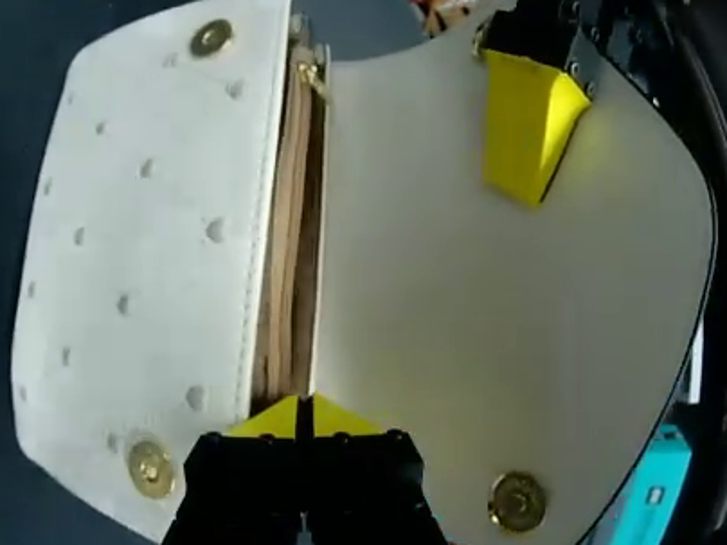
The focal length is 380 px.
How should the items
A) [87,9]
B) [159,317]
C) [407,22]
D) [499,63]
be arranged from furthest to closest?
[407,22] > [87,9] > [159,317] > [499,63]

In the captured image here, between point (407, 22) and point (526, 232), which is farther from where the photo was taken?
point (407, 22)

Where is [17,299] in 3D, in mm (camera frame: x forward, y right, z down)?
(133, -173, 17)

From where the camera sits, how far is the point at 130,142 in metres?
0.121

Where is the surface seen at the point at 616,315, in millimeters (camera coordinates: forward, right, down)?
(83, 66, 12)

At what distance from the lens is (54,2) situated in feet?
0.420

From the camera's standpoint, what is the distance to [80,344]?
117 mm

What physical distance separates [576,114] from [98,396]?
0.602 ft

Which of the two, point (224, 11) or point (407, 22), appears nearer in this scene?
point (224, 11)

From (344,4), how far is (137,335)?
473 millimetres

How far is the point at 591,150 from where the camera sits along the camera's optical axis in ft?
0.296

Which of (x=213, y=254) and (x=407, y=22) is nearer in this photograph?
(x=213, y=254)

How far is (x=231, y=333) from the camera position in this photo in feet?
0.343

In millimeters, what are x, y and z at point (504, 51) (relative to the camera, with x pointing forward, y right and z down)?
(86, 40, -58)

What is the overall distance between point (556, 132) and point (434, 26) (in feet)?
11.525

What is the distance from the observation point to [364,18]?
44.5 cm

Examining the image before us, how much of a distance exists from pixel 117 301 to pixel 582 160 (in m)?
0.157

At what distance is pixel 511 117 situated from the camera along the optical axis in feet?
0.312

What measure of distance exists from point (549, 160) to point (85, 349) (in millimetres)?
170

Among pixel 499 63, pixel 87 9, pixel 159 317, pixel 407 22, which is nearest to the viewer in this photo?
pixel 499 63

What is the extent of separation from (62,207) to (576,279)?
0.641 feet

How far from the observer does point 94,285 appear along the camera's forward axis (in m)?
0.118

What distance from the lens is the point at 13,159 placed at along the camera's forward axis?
128mm
